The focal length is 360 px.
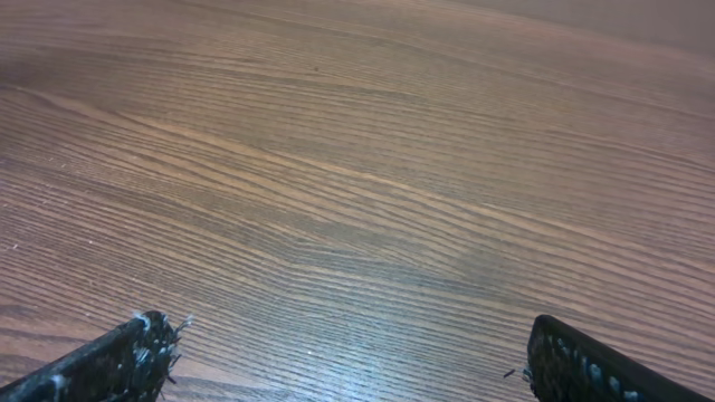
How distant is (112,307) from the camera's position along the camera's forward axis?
0.675 ft

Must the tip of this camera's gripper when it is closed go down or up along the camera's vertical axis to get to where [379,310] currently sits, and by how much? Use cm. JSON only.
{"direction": "down", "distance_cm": 3.2}

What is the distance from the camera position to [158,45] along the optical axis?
382 millimetres

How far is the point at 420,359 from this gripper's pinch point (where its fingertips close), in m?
0.126

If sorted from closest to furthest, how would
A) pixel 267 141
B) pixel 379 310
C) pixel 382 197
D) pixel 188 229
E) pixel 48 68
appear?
1. pixel 379 310
2. pixel 188 229
3. pixel 382 197
4. pixel 267 141
5. pixel 48 68

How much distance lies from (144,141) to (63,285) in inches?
4.97

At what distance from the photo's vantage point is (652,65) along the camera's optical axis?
0.449 m

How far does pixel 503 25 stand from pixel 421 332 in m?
0.445

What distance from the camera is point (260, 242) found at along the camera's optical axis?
24.1cm

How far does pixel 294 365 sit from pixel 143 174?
0.595 ft

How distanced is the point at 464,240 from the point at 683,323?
0.469 ft

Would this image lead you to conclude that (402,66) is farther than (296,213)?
Yes

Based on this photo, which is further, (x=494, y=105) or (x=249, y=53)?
(x=249, y=53)

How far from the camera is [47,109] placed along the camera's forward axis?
305 millimetres

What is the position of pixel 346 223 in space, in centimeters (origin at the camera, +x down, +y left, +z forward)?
(1.7, 0.5, 25.6)

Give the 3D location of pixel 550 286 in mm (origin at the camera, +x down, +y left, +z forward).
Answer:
(57, -129, 237)

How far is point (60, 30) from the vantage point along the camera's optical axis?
38.5cm

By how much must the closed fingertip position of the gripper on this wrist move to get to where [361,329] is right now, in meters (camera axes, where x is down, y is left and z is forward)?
(0.041, -0.004, 0.115)

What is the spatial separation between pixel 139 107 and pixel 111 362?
12.02 inches

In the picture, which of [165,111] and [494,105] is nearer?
[165,111]

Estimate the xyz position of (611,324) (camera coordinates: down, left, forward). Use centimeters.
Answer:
(7.8, -16.0, 22.4)

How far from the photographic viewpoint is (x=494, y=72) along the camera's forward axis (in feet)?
1.325

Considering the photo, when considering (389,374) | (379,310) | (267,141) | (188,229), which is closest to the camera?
(389,374)

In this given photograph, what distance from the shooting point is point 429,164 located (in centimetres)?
30.0

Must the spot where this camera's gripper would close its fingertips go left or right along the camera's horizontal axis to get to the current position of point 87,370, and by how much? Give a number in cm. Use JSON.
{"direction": "left", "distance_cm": 4.8}

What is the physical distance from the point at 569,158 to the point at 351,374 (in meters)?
0.266

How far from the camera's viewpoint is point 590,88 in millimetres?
401
